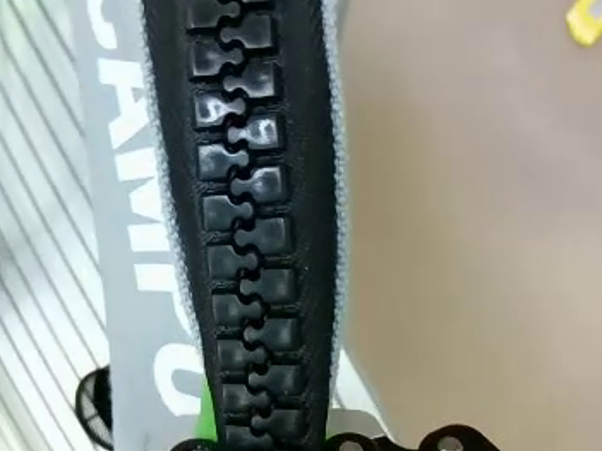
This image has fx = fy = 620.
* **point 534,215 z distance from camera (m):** 0.358
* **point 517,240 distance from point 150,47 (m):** 0.318
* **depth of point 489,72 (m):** 0.354
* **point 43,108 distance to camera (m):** 0.585
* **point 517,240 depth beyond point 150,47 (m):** 0.277
